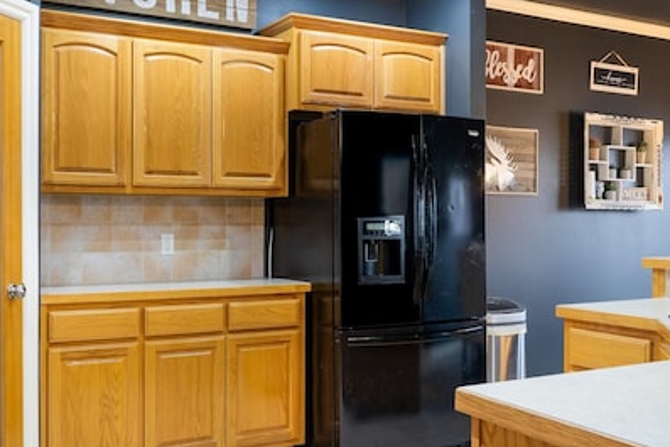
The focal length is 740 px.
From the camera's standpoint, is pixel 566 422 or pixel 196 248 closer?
pixel 566 422

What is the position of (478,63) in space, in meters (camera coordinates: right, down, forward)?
(0.83, -0.93, 4.36)

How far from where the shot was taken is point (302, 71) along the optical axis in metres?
3.97

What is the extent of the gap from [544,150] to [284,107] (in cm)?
222

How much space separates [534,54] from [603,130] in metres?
0.86

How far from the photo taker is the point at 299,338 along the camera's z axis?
3.81 metres

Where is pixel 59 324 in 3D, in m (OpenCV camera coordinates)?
(-1.22, 0.45, 3.20)

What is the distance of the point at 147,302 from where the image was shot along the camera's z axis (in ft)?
11.2

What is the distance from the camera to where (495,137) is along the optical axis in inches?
201

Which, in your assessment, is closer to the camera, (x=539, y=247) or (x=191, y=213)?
(x=191, y=213)

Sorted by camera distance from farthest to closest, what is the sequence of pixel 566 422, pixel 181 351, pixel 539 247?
pixel 539 247
pixel 181 351
pixel 566 422

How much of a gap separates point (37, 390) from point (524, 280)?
11.1 feet

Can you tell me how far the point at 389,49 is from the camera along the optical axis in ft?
13.9

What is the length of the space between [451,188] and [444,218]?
17 centimetres

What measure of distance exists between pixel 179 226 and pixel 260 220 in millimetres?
489

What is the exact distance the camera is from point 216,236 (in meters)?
4.15

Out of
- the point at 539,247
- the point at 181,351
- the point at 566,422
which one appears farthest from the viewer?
the point at 539,247

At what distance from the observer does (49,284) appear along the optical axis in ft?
12.1

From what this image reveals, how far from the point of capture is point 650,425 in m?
1.22

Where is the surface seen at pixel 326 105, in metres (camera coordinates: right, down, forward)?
(-0.05, -0.65, 4.05)

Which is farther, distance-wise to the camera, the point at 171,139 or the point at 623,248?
the point at 623,248

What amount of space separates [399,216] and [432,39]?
1.23 meters

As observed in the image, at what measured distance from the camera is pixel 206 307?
3.56m
